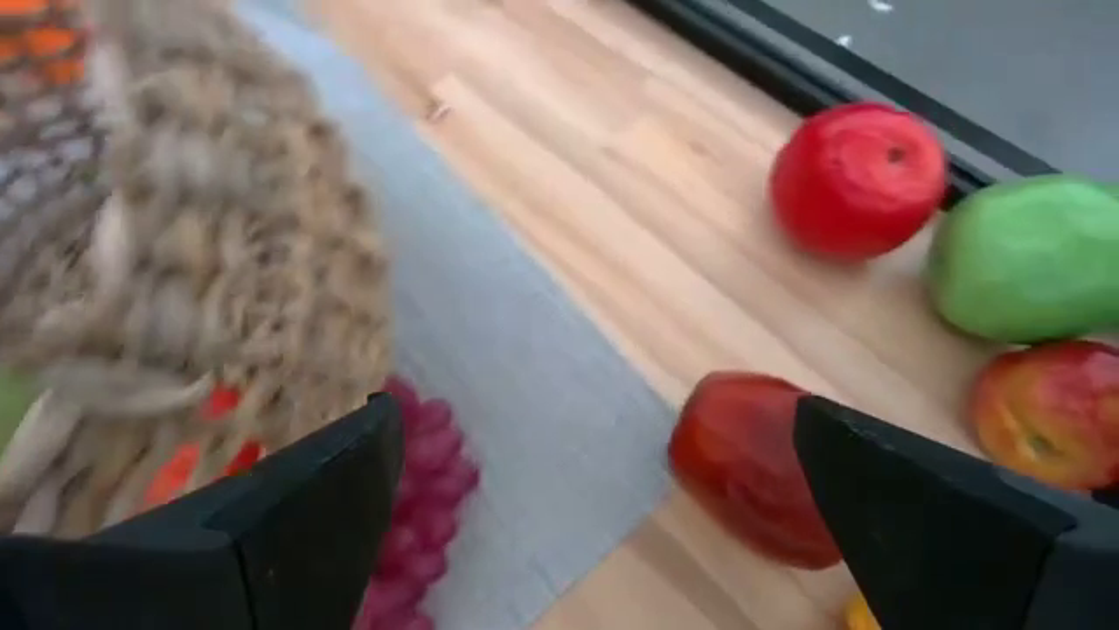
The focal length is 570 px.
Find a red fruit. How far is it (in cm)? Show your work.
Position in the image: (861, 167)
Endpoints: (803, 127), (912, 236)
Apparent size = √((912 − 803)² + (236 − 127)²) = 154 px
True size ≈ 7.7 cm
Distance from the camera = focal length × true size ÷ apparent size = 570 × 7.7 ÷ 154 = 28.5 cm
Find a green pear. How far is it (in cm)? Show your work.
Position in the image: (1023, 256)
Endpoints: (1023, 179), (1023, 342)
Apparent size = 342 − 179 = 163 px
True size ≈ 7.6 cm
Distance from the camera = focal length × true size ÷ apparent size = 570 × 7.6 ÷ 163 = 26.6 cm
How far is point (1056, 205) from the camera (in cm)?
24.8
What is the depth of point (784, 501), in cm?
21.3
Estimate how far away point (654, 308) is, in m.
0.320
